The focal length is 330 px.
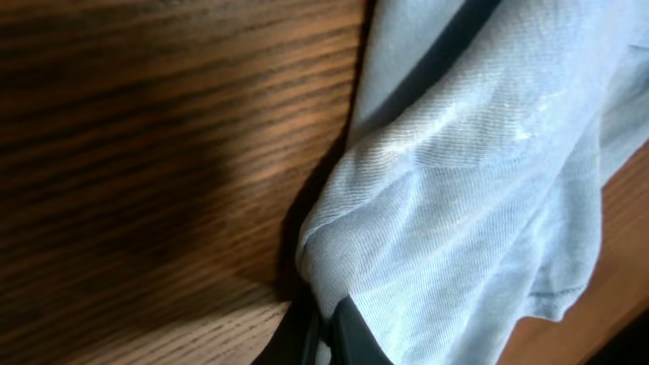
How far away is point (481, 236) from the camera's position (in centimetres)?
12.2

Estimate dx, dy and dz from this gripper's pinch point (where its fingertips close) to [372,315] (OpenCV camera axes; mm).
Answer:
(18, 13, 22)

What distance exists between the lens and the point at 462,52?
91mm

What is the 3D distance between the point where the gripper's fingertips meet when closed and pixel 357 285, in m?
0.013

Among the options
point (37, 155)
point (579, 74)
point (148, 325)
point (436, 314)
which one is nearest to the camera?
point (37, 155)

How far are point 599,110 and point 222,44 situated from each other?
144 millimetres

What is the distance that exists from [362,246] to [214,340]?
4.9 cm

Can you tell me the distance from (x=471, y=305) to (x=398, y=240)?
0.060m

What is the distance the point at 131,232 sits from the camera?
0.238 ft

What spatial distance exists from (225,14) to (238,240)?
0.052 m

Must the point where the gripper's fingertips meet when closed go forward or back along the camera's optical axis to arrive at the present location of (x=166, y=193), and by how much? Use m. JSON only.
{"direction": "back", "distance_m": 0.022}

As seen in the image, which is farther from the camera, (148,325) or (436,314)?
(436,314)

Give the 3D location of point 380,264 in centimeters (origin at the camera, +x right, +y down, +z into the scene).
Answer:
(1.8, 2.6, 10.6)

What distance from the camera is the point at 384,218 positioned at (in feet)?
0.322

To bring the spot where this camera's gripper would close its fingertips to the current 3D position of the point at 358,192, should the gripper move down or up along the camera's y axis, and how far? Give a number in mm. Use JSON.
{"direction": "up", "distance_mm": 31}

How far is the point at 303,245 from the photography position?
0.301 ft

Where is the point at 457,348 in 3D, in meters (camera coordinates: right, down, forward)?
(0.062, 0.078, 0.154)

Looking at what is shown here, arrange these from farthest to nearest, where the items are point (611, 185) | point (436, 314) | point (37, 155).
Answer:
point (611, 185), point (436, 314), point (37, 155)

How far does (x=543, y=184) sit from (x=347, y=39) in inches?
3.76

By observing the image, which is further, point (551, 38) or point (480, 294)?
point (480, 294)

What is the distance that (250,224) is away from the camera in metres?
0.085

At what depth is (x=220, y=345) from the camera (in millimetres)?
94

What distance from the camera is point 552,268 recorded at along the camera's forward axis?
0.156 m

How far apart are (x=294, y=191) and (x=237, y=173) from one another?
0.63 inches

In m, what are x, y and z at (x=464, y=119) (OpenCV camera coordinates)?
(0.039, -0.018, 0.093)

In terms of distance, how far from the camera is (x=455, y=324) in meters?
0.140

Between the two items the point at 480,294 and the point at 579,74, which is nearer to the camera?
the point at 579,74
